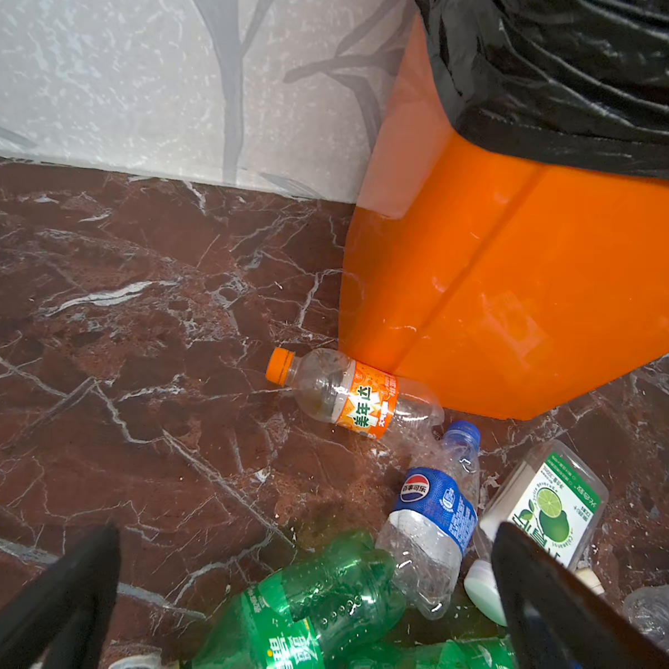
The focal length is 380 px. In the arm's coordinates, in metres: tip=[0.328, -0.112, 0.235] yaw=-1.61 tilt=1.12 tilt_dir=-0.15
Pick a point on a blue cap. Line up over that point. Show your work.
Blue cap: at (465, 428)
Spot straight below the gripper: (238, 599)
Gap right in the picture ≈ 0.203 m
Gap up in the picture ≈ 0.128 m
Picture right, in the arm's axes = (cos(yaw), sin(yaw)) = (cos(-1.61), sin(-1.61)) = (-0.039, -0.999)
Picture up, in the arm's axes = (-sin(yaw), cos(yaw)) = (0.999, -0.039)
Move = gap right × picture right + gap up × picture up = 0.203 × (-0.039, -0.999) + 0.128 × (0.999, -0.039) = (0.120, -0.208) m
Target = tip + move = (0.328, -0.112) + (0.120, -0.208) = (0.448, -0.320) m
Distance to move = √(0.120² + (-0.208)²) = 0.240 m
Lined up before moving (within 0.02 m)? 0.240 ≥ 0.02, so no
